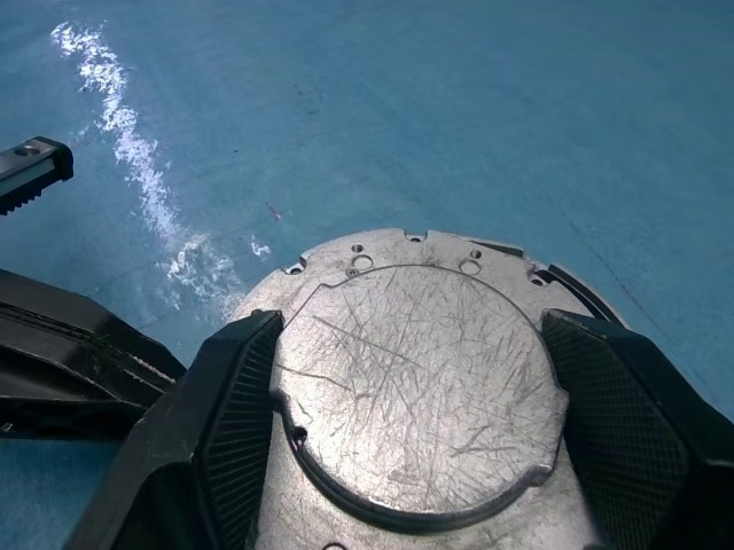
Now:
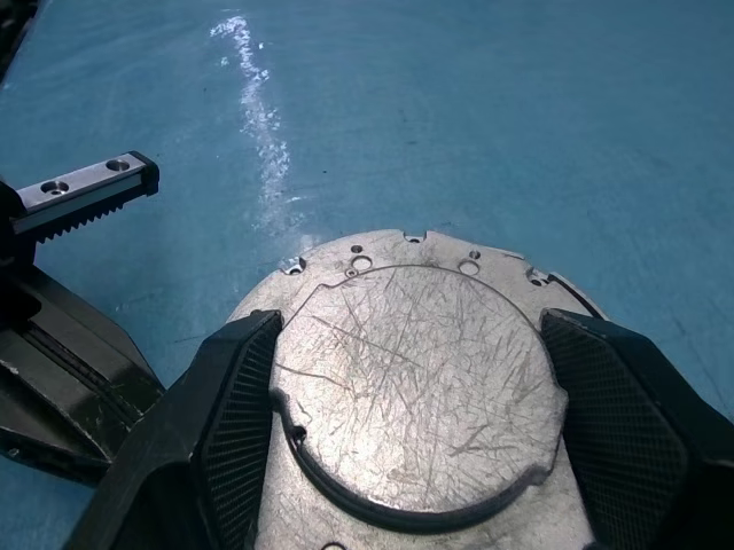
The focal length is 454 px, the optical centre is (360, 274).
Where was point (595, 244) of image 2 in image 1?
[492, 174]
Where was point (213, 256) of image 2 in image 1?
[144, 247]
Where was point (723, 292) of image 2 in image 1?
[595, 194]
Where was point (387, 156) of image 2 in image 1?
[292, 128]
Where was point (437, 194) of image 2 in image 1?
[348, 154]
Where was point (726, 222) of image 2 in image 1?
[586, 140]
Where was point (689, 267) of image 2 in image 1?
[567, 179]
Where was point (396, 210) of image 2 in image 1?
[314, 174]
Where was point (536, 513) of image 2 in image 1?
moved
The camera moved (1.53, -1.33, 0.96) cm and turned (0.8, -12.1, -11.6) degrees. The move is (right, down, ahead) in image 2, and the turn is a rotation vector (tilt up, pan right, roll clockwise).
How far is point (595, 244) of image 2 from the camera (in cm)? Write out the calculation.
Match in image 1: (492, 174)
Lens distortion: small
With the camera's turn undone = (492, 174) rotated by (-0.8, 12.1, 11.6) degrees = (623, 213)
Parallax in y = 213 - 244 = -31 px
Pixels from centre = 213 - 274 = -61 px
Depth = (focal length * move down - pixels from centre * move ahead) / parallax = (454 * (-1.33) - (-61) * 0.96) / (-31) = (-603.82 - (-58.56)) / (-31) = -545.26 / (-31) = 17.6 cm
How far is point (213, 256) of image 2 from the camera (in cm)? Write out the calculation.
Match in image 1: (144, 247)
Lens distortion: small
With the camera's turn undone = (144, 247) rotated by (-0.8, 12.1, 11.6) degrees = (260, 224)
Parallax in x = 260 - 213 = 47 px
Pixels from centre = 260 - 360 = -100 px
Depth = (focal length * move right - pixels from centre * move ahead) / parallax = (454 * 1.53 - (-100) * 0.96) / 47 = (694.62 - (-96)) / 47 = 790.62 / 47 = 16.8 cm
